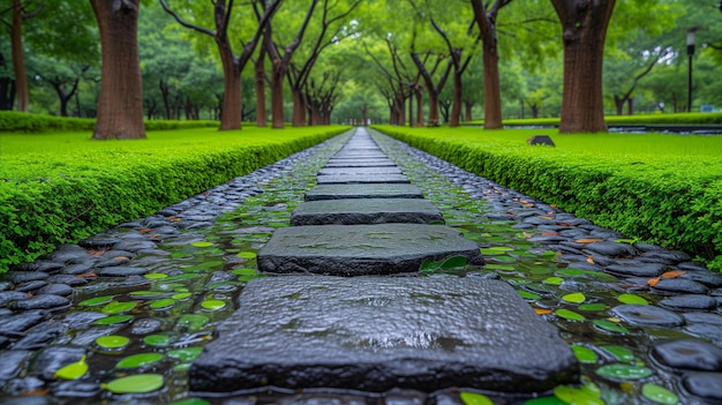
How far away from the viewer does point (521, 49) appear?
19828 mm

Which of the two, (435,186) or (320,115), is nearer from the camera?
(435,186)

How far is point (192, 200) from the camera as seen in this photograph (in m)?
5.09

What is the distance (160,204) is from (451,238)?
309 cm

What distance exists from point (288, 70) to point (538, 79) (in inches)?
1746

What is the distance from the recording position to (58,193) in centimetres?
292

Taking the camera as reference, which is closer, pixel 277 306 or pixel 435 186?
pixel 277 306

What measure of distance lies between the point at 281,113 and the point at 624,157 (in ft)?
67.2

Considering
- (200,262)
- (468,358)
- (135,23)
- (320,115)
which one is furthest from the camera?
(320,115)

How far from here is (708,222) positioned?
238 centimetres

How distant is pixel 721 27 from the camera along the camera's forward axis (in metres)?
23.2

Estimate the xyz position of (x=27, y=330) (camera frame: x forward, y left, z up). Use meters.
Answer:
(1.75, 1.32, -0.51)

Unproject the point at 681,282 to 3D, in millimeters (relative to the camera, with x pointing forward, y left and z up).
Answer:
(2225, -1602, -398)

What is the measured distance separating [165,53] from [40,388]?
3731 centimetres

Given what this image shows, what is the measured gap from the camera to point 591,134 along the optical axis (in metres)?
10.9

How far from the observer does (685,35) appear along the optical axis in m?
26.5

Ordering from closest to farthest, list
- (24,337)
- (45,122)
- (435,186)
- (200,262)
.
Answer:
(24,337) → (200,262) → (435,186) → (45,122)

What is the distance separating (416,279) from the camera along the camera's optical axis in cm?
213

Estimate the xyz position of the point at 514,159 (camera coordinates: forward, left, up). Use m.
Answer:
(5.61, -1.94, 0.54)

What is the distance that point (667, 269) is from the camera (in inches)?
96.9

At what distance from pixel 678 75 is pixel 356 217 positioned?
147 feet

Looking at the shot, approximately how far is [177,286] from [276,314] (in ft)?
2.70
